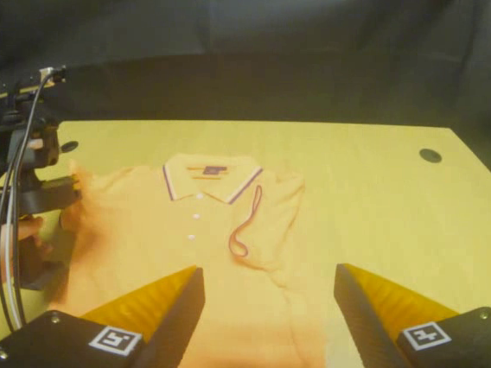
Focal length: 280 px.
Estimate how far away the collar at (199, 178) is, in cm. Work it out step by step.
Actual size ≈ 15.6 cm
Edge pixels: (164, 177), (253, 180)
Size in the image = √((253 − 164)² + (180 − 177)²) = 89 px
Depth = focal length × actual size / size in the image = 280 × 15.6 / 89 = 49.1 cm
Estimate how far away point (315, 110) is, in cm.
66.2
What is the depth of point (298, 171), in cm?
49.1
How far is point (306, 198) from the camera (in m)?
0.43
